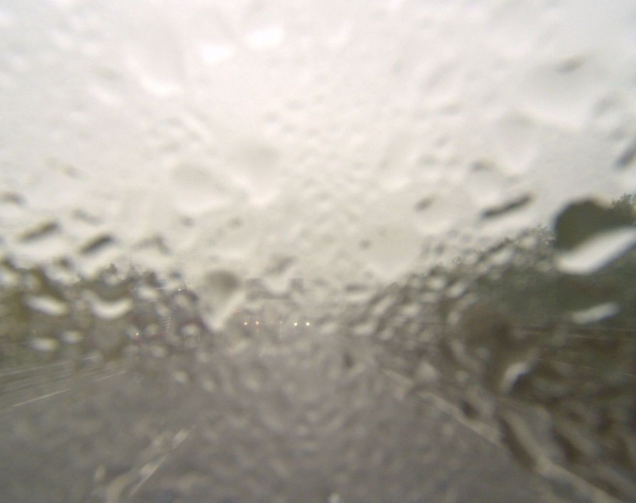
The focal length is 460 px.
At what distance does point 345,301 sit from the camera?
3.97 m

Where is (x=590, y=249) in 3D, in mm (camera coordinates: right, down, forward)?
(28968, 216, 51492)

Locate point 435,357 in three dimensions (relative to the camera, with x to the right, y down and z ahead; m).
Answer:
(3.83, 3.53, 15.00)

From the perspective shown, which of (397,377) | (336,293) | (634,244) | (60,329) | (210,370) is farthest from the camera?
(634,244)

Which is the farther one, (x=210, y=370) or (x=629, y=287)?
(x=629, y=287)

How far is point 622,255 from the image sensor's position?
45250 mm

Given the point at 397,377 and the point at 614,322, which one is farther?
the point at 614,322

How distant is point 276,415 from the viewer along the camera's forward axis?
7091 mm

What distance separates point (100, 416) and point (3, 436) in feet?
5.13

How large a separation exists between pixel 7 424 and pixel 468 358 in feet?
30.8

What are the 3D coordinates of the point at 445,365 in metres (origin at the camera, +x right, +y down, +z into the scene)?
(3.73, 3.44, 13.50)

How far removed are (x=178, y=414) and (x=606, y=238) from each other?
175 feet

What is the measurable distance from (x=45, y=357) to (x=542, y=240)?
60.0 meters

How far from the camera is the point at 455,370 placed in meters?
12.8

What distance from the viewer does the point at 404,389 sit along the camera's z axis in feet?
31.9

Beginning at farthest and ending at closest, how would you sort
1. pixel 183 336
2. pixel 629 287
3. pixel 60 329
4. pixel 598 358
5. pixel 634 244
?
pixel 634 244 → pixel 629 287 → pixel 60 329 → pixel 183 336 → pixel 598 358

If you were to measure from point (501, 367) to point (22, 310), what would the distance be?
101 ft

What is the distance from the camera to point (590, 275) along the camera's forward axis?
47.3 meters

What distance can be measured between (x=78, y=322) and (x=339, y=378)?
28358 millimetres

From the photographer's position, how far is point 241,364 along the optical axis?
296 inches

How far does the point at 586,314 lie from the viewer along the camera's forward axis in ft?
151

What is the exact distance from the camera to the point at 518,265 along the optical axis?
6939cm

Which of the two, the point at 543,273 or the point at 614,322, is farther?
the point at 543,273
